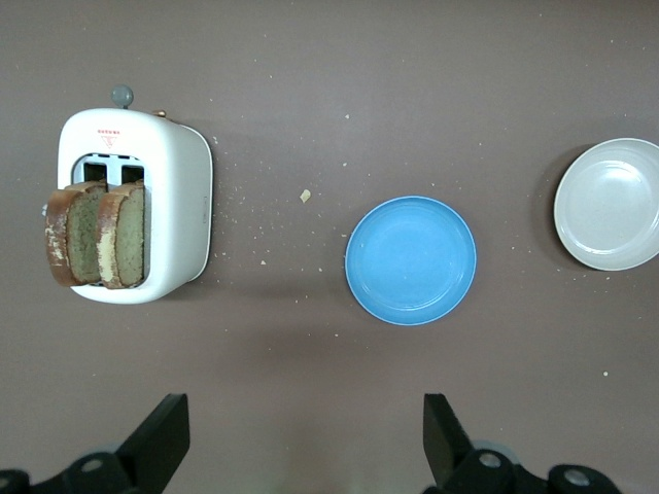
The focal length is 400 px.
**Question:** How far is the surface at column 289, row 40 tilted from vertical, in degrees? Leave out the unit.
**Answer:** 90

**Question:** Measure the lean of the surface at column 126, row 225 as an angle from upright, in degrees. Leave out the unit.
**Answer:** 6

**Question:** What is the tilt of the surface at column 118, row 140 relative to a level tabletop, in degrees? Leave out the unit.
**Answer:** 4

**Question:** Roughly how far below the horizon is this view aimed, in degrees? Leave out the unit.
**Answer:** 81

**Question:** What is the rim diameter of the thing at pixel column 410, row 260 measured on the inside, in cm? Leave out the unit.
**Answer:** 19

